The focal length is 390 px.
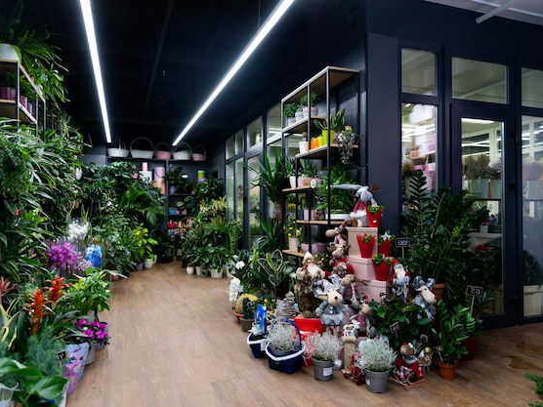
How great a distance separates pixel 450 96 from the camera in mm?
3917

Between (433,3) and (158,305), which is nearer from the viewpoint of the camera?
(433,3)

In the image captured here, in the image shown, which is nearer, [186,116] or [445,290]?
[445,290]

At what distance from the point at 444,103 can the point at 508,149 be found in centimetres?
89

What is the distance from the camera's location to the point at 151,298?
17.4 feet

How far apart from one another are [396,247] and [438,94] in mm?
1678

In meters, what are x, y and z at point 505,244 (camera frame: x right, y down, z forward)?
(2.43, 0.43, 4.07)

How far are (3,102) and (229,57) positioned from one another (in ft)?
10.4

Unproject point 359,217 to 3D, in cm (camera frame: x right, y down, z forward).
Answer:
(75, 12, 332)

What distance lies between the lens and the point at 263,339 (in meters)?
3.18

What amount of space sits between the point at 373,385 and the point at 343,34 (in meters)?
3.27

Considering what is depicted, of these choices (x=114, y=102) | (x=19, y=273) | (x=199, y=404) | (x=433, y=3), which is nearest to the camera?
(x=199, y=404)

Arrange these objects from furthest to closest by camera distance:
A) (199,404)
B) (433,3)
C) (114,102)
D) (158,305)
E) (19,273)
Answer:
1. (114,102)
2. (158,305)
3. (433,3)
4. (19,273)
5. (199,404)

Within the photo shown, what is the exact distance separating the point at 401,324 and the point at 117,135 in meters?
9.32

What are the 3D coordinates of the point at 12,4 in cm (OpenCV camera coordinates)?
(-288, -221, 435)

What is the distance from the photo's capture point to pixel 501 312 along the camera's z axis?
4.06 metres

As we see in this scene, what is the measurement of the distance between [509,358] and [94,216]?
6558 millimetres

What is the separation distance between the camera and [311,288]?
336cm

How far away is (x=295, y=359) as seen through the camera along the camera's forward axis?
9.44ft

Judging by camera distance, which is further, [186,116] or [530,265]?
[186,116]

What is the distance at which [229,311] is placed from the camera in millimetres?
4591

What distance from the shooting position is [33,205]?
9.26ft

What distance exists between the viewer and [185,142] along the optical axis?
10435 mm
